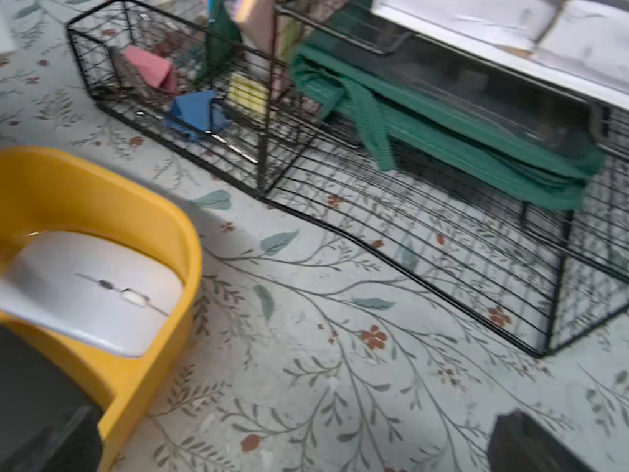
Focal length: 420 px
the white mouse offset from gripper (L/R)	left 124 mm
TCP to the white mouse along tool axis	127 mm
